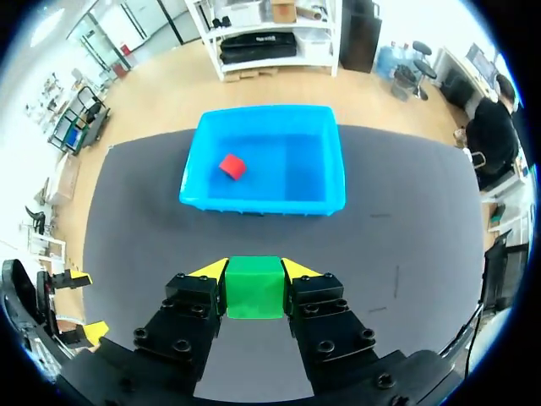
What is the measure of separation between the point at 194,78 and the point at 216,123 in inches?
75.08

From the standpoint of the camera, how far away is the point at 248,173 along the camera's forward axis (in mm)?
311

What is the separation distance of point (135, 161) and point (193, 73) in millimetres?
1936

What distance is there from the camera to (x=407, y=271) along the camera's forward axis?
0.212m

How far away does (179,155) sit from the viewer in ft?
1.196

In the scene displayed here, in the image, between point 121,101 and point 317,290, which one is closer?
point 317,290

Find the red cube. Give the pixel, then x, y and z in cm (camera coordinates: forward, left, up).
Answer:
(232, 166), at (28.7, 4.6, 5.1)

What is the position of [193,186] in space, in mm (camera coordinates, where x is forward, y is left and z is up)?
(265, 106, 17)

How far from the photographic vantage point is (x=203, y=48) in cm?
186.7

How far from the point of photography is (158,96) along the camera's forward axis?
1.627 meters

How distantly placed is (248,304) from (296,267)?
36 millimetres

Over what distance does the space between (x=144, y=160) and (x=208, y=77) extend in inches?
66.93

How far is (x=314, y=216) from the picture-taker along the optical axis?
274 millimetres

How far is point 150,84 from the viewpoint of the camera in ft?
5.912

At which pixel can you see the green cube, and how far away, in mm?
(254, 292), 89 mm

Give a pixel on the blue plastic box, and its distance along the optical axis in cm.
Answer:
(263, 204), 21.9 cm

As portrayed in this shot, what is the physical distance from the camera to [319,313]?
64 mm

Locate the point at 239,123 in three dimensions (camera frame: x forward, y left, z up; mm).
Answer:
(298, 38, 132)

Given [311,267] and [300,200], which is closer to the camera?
[311,267]

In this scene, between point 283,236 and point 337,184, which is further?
point 283,236
